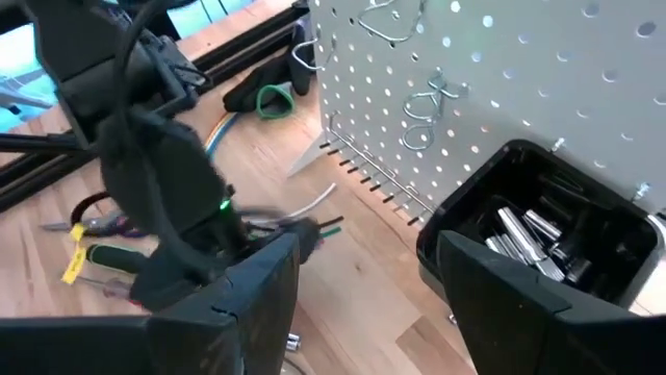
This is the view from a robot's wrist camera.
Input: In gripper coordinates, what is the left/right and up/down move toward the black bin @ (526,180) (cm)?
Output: 12.5 centimeters right, 2.4 centimeters down
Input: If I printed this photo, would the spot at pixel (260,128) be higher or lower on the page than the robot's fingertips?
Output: higher
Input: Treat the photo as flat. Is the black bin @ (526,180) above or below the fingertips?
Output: above
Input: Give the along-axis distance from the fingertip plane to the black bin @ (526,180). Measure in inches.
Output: 5.3 inches
